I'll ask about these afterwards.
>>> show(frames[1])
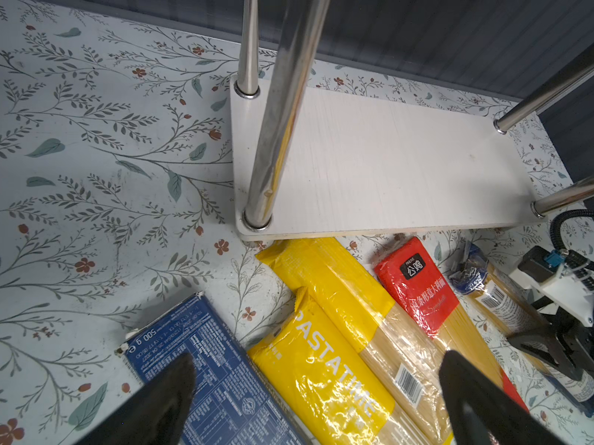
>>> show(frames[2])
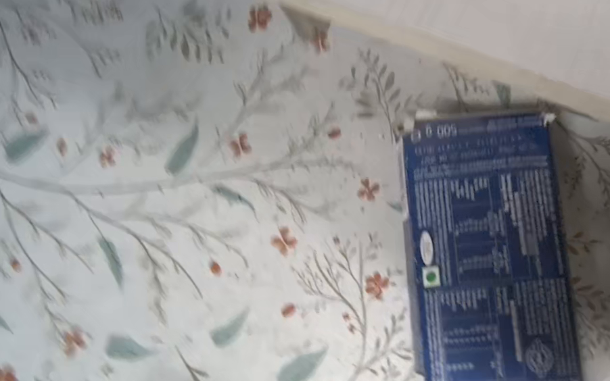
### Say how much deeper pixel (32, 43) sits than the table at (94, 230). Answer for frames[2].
5.1 centimeters

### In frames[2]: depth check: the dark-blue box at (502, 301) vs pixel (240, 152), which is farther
Pixel (240, 152)

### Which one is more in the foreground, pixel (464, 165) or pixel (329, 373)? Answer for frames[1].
Pixel (329, 373)

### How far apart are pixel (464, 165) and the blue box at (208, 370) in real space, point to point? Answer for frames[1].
42.5 centimeters

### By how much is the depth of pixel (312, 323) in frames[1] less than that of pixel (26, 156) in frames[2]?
6.8 centimeters

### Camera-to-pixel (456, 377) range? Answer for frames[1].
8.1 centimeters

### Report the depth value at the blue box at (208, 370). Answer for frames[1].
23.2 centimeters

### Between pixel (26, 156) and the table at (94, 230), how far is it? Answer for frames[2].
7.2 centimeters

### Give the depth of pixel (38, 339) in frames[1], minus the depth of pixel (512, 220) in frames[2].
4.5 centimeters

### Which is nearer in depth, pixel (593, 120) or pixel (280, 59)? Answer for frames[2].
Pixel (593, 120)

